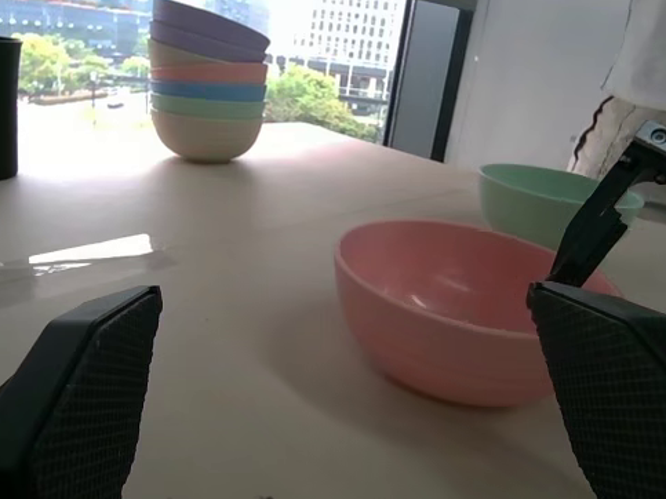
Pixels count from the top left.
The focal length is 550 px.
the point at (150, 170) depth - 54.4 centimeters.
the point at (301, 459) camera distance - 19.9 centimeters.
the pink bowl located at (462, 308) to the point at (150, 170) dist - 36.8 centimeters.
